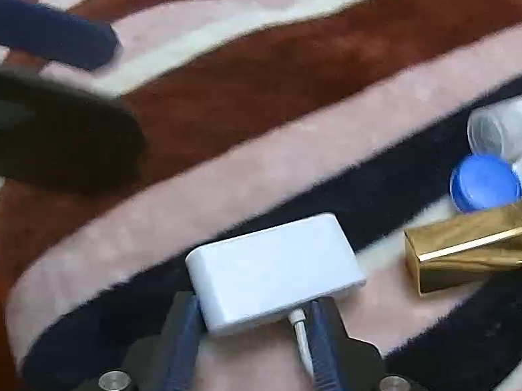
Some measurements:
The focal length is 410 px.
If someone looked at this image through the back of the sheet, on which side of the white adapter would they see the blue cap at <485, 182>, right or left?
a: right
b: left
b

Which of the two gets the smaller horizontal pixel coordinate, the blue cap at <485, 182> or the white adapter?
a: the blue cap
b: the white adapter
b

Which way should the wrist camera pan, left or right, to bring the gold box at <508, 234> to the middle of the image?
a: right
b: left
a

